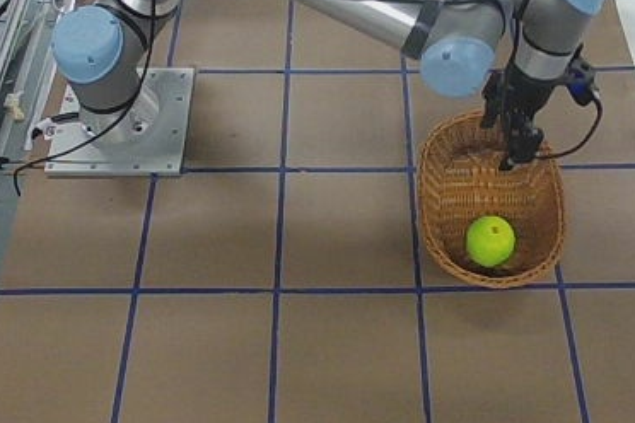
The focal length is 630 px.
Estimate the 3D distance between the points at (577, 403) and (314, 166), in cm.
60.2
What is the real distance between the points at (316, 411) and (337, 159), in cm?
46.4
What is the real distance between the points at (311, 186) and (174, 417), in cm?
45.5
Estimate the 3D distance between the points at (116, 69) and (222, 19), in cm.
38.9
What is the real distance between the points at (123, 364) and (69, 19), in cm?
57.1
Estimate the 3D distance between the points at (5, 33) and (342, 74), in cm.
158.3
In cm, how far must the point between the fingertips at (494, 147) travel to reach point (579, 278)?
27.9
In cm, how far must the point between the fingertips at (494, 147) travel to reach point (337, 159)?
31.6
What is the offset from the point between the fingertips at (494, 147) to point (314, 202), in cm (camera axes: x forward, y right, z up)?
14.5, -29.3, -8.8
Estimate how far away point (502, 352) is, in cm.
100.9
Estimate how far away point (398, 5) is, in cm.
70.8
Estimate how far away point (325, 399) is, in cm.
97.7
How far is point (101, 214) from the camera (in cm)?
114.3
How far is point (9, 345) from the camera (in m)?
1.021
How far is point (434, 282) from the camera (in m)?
1.069
